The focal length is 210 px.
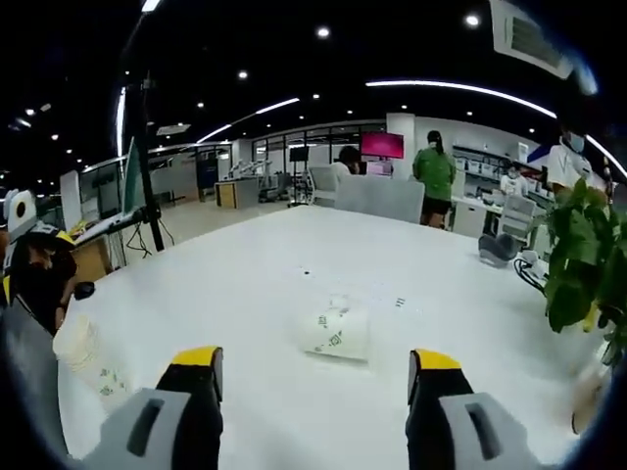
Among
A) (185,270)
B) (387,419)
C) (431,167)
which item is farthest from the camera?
(431,167)

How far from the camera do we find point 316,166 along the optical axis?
2072mm

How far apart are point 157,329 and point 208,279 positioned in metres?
0.176

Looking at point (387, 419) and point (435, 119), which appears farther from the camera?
point (435, 119)

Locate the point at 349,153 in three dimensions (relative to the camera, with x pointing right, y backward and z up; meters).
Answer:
(0.387, -2.098, 1.116)

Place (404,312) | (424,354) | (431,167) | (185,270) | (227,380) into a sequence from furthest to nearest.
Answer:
(431,167) > (185,270) > (404,312) > (227,380) > (424,354)

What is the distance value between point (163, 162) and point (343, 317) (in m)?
6.862

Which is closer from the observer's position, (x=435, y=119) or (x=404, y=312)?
(x=404, y=312)

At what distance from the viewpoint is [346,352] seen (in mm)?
216

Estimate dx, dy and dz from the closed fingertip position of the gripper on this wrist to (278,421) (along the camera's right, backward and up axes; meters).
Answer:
(-0.047, -0.026, -0.115)

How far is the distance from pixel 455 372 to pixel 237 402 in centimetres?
21.1

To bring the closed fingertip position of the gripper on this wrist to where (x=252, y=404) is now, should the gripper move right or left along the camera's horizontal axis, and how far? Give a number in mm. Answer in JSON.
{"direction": "left", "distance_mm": 78}

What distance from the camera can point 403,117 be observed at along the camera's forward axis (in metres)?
3.911

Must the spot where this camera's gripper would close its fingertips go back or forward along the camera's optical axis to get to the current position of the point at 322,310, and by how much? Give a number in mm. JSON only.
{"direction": "forward", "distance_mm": 116}

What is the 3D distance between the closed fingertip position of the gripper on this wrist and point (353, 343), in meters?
0.097

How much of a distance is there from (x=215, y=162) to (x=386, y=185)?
20.156ft

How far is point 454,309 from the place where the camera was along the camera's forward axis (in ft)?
0.993

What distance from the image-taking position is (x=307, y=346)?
230 millimetres

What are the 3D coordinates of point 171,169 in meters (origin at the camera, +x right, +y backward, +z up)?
(-4.328, -4.784, 2.519)

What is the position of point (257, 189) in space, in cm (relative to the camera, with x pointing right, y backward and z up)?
(-152.0, -512.8, 167.5)

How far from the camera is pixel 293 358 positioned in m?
0.236

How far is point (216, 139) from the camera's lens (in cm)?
516.6

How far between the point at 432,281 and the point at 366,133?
276.7 centimetres

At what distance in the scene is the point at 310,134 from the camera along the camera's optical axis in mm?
5484

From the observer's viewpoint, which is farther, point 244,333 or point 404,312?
point 404,312

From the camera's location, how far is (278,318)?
308 millimetres

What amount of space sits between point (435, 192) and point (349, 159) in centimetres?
101.3
